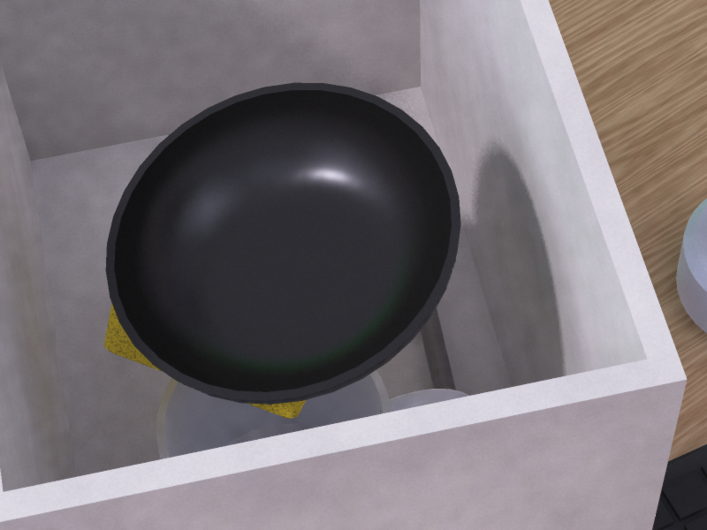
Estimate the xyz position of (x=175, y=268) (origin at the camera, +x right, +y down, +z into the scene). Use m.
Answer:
(-0.061, 0.001, 0.629)

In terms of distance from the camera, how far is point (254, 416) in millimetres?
740

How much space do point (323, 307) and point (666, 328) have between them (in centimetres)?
13.7

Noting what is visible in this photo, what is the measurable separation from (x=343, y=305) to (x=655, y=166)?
25.9 centimetres

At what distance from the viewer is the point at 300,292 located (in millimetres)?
620

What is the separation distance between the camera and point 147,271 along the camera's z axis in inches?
24.49

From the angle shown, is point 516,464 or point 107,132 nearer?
point 516,464

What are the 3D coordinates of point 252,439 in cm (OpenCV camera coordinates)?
(-4.1, 7.1, 74.7)

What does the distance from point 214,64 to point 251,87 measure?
0.083 ft

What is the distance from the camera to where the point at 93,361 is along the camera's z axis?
77.5 cm

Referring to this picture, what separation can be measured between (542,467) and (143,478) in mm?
119

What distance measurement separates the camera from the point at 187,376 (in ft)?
1.912

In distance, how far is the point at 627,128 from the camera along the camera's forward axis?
2.744ft

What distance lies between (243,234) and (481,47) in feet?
0.385

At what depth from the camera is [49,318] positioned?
76.4cm

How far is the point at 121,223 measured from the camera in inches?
24.30

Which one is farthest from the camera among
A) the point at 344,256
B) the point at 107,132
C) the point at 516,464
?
the point at 107,132

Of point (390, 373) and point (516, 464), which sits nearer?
point (516, 464)

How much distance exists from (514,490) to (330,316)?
0.328 ft

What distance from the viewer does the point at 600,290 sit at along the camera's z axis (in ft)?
1.830

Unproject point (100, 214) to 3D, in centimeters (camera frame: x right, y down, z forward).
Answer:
(-11.3, -2.3, 81.7)

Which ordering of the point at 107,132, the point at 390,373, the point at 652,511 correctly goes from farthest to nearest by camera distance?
1. the point at 107,132
2. the point at 390,373
3. the point at 652,511
